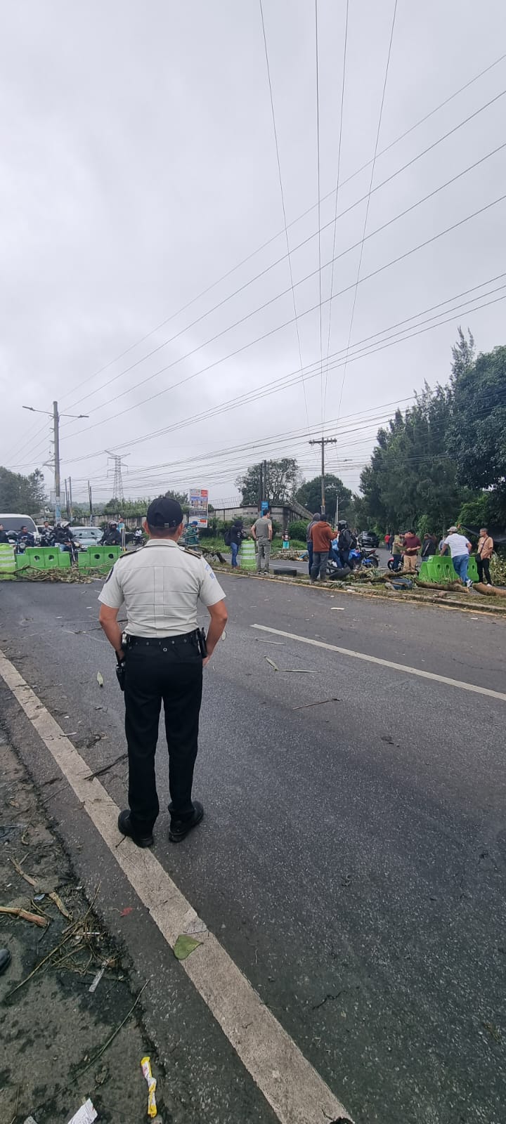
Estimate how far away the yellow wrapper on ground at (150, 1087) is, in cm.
149.0
